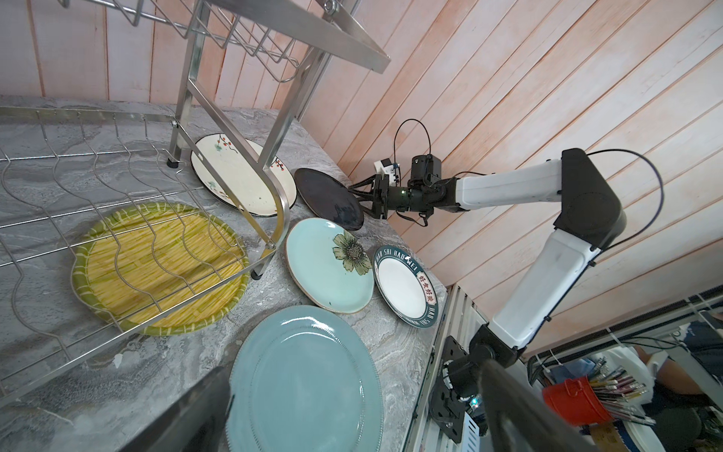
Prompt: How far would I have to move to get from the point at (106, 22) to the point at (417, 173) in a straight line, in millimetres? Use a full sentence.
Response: From the point at (106, 22) to the point at (417, 173) it is 595 millimetres.

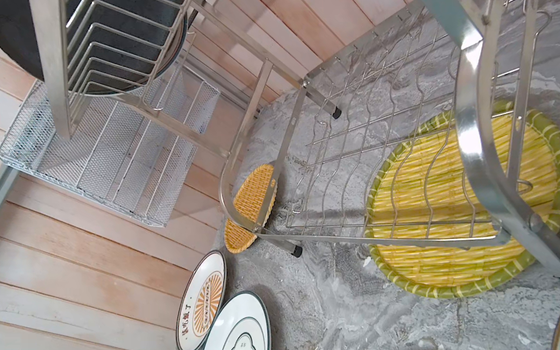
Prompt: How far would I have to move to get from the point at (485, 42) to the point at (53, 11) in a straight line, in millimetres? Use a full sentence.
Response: From the point at (485, 42) to the point at (53, 11) it is 203 millimetres.

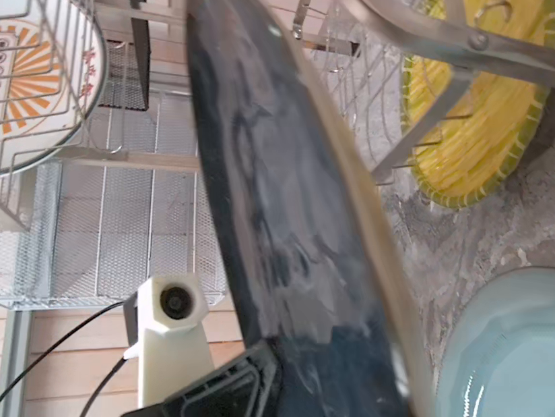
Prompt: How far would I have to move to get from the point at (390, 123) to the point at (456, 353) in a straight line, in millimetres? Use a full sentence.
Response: From the point at (390, 123) to the point at (456, 353) it is 244 millimetres.

